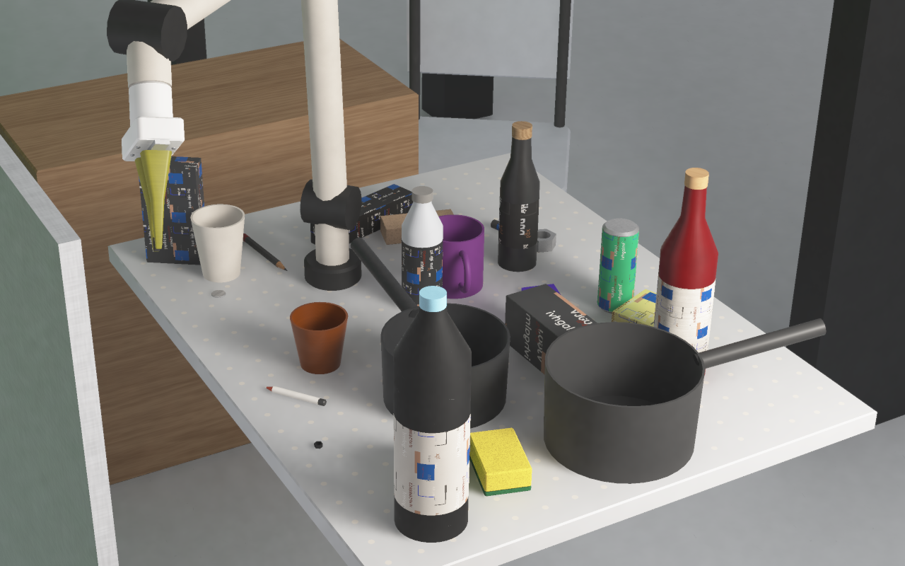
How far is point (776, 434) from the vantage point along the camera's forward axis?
2.03 metres

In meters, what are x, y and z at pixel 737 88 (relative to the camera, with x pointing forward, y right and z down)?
(5.537, 1.007, -0.690)

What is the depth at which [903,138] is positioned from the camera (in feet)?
10.84

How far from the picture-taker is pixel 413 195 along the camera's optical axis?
220.7 centimetres

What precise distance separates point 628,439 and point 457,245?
49.8 centimetres

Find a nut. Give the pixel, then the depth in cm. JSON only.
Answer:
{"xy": [546, 240], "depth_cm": 244.6}

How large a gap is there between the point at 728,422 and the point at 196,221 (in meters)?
0.85

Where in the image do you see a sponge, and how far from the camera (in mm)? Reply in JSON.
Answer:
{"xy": [500, 462], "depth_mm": 1909}

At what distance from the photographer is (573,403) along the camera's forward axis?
6.241 feet

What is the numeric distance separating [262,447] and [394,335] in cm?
23.6

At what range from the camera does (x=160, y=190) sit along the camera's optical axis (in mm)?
1803

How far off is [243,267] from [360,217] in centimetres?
20.6

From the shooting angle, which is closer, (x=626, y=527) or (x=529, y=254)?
(x=529, y=254)

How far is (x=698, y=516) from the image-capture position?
11.157ft

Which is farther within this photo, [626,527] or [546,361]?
[626,527]

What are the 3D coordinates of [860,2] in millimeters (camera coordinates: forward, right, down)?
(3103, 810, -556)

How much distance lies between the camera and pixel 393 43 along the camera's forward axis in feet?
19.28

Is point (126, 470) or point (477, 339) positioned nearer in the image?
point (477, 339)

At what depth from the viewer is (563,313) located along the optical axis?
214.0cm
